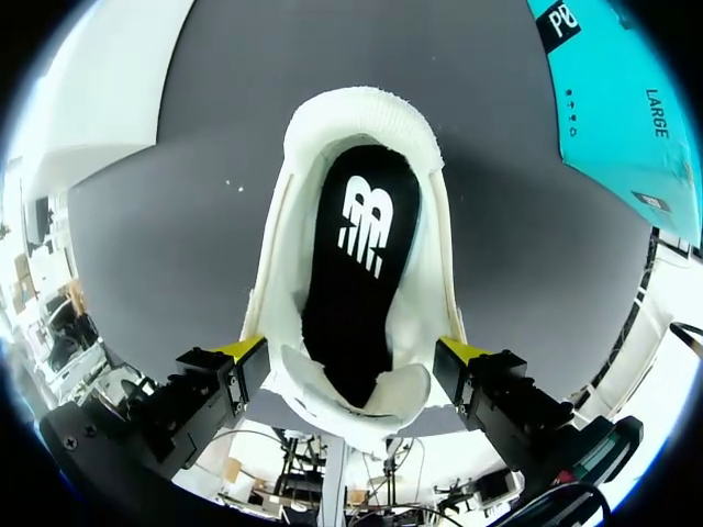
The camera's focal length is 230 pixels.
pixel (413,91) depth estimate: 14 cm
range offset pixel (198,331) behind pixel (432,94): 9 cm
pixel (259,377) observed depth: 10 cm
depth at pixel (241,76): 14 cm
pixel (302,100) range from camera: 15 cm
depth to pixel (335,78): 14 cm
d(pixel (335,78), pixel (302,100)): 3 cm
